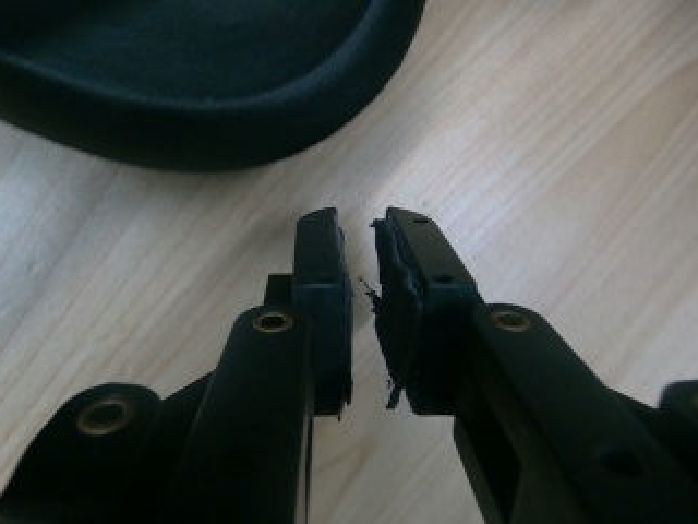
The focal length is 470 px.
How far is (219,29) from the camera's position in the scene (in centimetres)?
10.5

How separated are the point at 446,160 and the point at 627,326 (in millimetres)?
67

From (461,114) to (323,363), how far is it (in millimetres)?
77

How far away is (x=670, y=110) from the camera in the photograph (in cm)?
13.3

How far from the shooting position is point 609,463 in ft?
0.175

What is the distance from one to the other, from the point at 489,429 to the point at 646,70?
0.114 meters

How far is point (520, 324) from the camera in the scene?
0.077 meters

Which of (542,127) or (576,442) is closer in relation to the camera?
(576,442)

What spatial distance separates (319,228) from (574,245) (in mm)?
74

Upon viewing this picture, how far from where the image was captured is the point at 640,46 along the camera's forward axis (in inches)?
5.20

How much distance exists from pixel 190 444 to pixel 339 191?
77mm

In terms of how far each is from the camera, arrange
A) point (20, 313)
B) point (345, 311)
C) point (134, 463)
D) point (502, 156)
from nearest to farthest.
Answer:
point (134, 463) → point (345, 311) → point (20, 313) → point (502, 156)

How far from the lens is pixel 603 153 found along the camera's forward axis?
12.9cm

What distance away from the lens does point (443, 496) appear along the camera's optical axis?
4.80 inches

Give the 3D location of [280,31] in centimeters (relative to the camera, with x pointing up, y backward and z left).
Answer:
(5.3, -10.8, 1.6)

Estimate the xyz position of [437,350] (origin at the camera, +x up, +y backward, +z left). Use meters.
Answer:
(-0.015, -0.081, -0.015)

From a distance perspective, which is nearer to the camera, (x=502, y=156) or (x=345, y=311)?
(x=345, y=311)

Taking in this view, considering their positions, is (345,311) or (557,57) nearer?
(345,311)

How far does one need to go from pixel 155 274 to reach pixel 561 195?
0.105m

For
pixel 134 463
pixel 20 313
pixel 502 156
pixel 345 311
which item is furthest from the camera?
pixel 502 156

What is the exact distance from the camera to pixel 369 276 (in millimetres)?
105

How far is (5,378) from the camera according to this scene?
104mm

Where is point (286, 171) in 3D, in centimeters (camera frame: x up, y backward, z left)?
(2.2, -11.5, 1.5)
